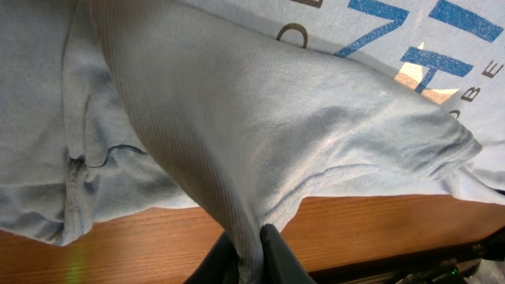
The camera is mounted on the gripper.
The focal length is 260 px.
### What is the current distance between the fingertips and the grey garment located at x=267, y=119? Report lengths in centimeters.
5.1

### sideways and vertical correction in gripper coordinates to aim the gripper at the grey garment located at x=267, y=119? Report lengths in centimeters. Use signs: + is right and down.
0.7, -2.9

